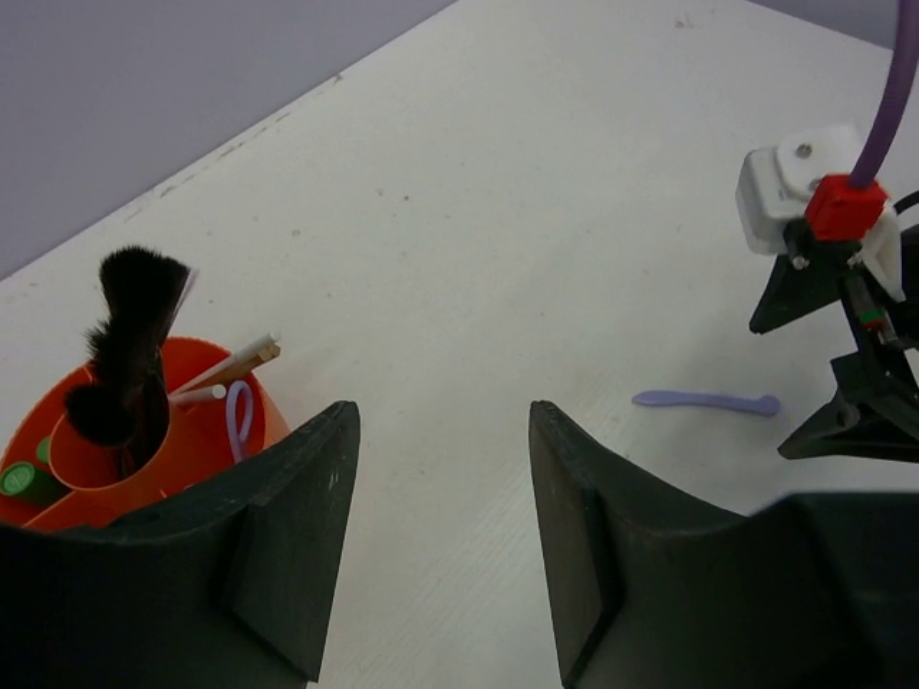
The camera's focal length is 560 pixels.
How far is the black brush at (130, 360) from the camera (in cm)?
24.2
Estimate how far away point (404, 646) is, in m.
0.336
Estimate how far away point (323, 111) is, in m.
0.609
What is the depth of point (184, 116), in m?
0.541
